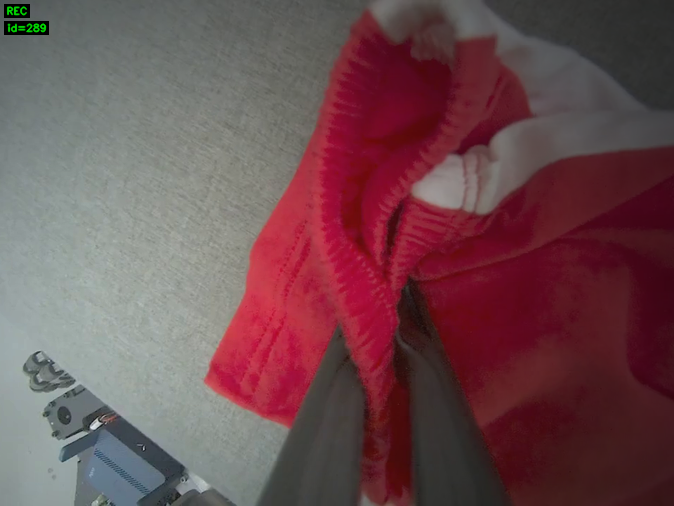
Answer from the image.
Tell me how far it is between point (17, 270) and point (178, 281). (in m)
0.110

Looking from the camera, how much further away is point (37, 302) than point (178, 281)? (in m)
0.036

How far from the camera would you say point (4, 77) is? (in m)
0.187

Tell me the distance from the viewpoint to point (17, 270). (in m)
0.202

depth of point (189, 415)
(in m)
0.176

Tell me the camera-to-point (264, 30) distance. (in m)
0.139

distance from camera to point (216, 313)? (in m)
0.160

